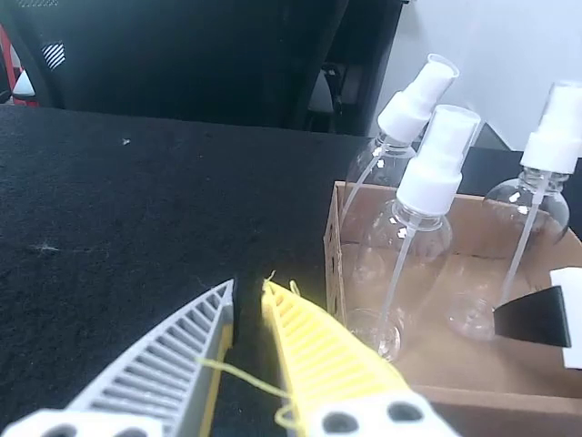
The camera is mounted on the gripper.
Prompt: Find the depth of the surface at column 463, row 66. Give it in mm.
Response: 1427

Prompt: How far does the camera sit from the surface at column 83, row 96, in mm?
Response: 573

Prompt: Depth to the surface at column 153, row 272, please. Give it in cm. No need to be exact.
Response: 27

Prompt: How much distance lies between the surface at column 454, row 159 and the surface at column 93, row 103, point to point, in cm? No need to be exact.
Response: 55

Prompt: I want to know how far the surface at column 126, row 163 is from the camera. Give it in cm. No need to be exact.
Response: 36

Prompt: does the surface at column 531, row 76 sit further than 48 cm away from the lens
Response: yes

